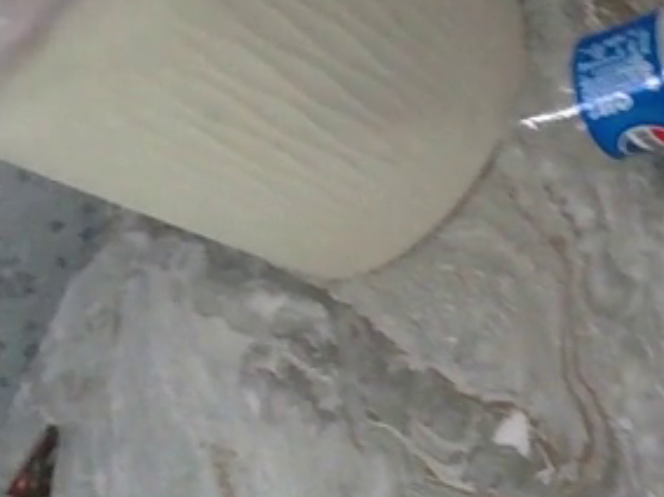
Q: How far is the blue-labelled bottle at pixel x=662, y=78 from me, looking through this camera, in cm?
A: around 34.6 cm
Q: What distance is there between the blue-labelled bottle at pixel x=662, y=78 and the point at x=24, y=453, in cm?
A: around 59.7 cm
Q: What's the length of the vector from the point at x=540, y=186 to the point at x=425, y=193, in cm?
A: around 5.8 cm
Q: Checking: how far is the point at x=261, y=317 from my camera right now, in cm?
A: around 58.8 cm
